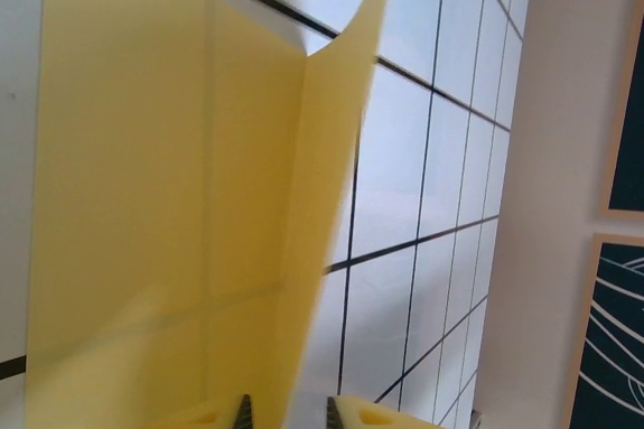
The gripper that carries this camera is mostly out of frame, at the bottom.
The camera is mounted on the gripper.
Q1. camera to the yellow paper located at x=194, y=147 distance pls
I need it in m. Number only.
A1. 0.130

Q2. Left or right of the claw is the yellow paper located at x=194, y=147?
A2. left

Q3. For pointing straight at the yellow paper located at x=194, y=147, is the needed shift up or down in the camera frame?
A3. up

